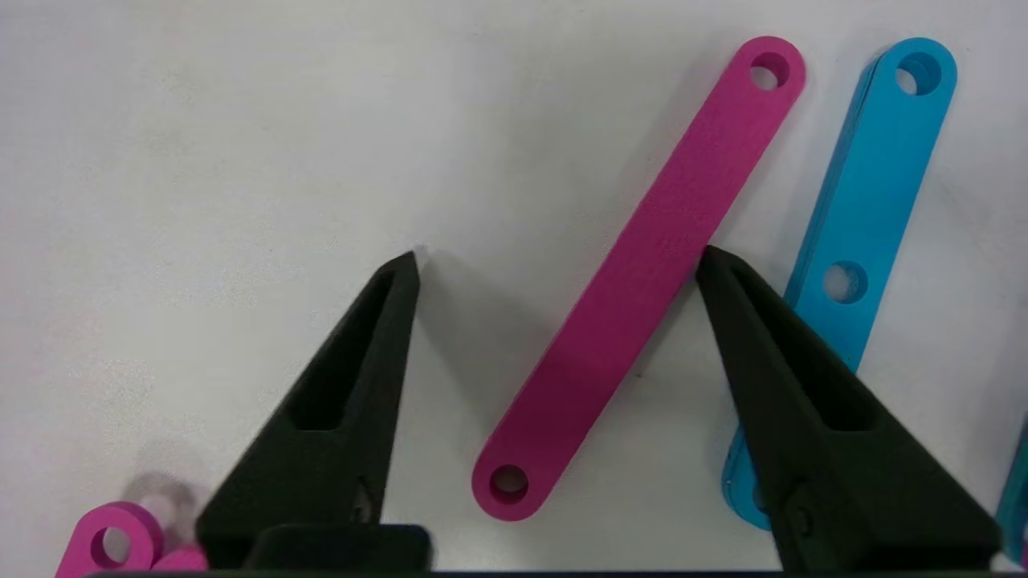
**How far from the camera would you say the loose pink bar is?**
11.8 centimetres

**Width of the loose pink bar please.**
1.8 centimetres

